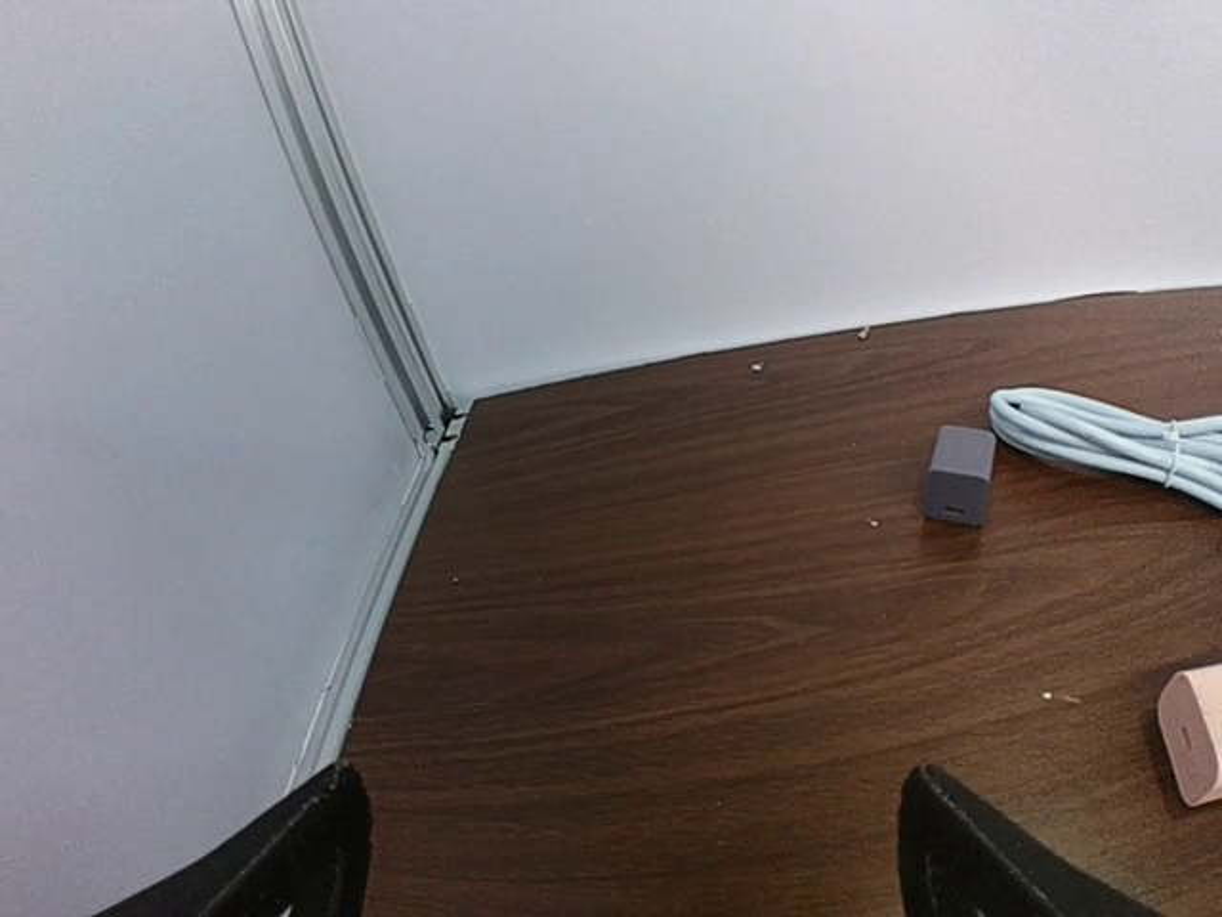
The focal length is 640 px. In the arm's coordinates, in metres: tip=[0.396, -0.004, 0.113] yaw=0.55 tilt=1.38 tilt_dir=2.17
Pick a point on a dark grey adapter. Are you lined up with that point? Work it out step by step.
Dark grey adapter: pixel (959, 476)
Where the gripper would land if it went straight down: below the picture
Gap right in the picture ≈ 0.121 m
Gap up in the picture ≈ 0.153 m
Picture right, in the arm's axes = (cos(yaw), sin(yaw)) = (cos(0.55), sin(0.55)) = (0.853, 0.523)
Picture up, in the arm's axes = (-sin(yaw), cos(yaw)) = (-0.523, 0.853)
Move = gap right × picture right + gap up × picture up = 0.121 × (0.853, 0.523) + 0.153 × (-0.523, 0.853) = (0.023, 0.194) m
New position = tip + move = (0.396, -0.004) + (0.023, 0.194) = (0.419, 0.190) m
Length of the move = √(0.023² + 0.194²) = 0.195 m
Lined up (within 0.02 m)? 0.195 ≥ 0.02, so no
